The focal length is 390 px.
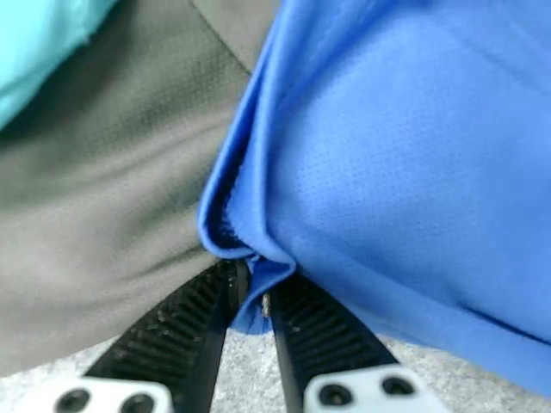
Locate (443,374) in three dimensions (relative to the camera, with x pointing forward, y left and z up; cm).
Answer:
(14.0, -6.3, -6.2)

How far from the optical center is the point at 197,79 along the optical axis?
105 millimetres

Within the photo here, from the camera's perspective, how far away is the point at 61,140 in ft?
0.35

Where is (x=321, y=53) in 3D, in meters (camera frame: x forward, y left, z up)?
(0.095, -0.013, 0.036)

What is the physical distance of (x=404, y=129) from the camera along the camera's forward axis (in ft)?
0.33

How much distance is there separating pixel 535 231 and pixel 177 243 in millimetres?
104

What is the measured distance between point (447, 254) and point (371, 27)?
2.62 inches

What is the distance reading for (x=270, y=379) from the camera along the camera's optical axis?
142 mm

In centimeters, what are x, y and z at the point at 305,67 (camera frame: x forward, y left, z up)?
(9.6, -1.0, 3.3)

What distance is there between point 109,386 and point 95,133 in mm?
66

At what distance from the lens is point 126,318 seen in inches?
4.95

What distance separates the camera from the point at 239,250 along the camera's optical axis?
112 mm

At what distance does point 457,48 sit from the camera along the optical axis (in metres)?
0.10

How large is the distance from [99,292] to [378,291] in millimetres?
85

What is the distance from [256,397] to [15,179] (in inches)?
4.23

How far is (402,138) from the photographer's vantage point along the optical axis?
102 millimetres

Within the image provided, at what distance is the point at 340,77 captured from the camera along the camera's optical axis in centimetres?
9.8
